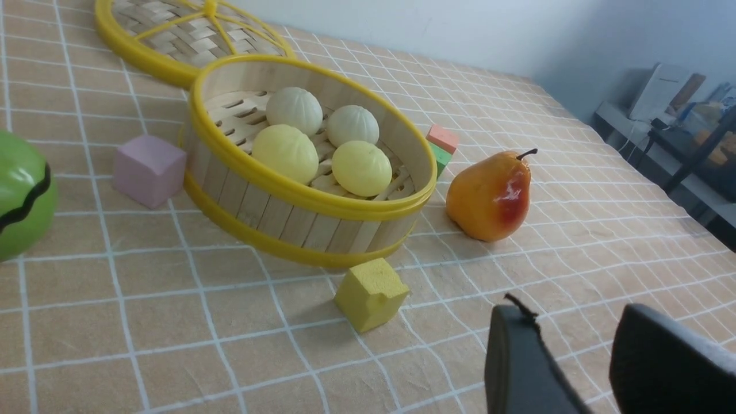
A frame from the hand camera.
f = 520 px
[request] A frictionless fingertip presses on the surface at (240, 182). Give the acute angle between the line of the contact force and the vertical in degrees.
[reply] 89
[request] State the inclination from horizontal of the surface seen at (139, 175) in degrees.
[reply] 89
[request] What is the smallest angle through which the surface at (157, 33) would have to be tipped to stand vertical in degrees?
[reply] 76
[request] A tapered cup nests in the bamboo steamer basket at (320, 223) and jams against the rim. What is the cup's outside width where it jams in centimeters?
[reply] 21.5
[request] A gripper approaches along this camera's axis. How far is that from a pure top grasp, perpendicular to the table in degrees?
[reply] 57
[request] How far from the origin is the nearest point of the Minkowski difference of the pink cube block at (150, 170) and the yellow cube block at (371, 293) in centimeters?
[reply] 14.0
